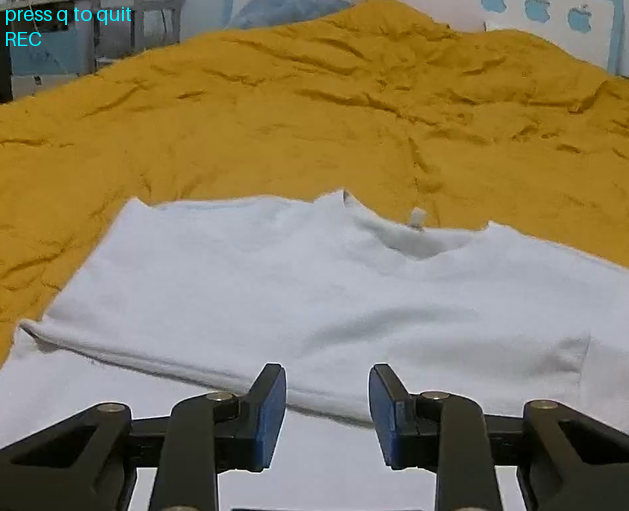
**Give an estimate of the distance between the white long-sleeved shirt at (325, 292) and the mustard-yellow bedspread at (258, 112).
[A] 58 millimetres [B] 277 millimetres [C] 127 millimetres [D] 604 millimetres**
D

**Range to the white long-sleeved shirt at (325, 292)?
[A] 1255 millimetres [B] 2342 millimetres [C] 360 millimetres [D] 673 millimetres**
C

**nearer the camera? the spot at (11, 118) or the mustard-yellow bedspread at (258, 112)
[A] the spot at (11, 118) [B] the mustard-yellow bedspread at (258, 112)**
A

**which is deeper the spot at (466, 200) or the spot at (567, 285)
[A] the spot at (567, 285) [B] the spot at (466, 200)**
B

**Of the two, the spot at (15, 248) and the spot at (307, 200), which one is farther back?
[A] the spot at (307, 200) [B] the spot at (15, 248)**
A

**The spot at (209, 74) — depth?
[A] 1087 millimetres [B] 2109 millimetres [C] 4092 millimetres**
A

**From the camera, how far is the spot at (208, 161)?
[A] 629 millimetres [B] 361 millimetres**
A

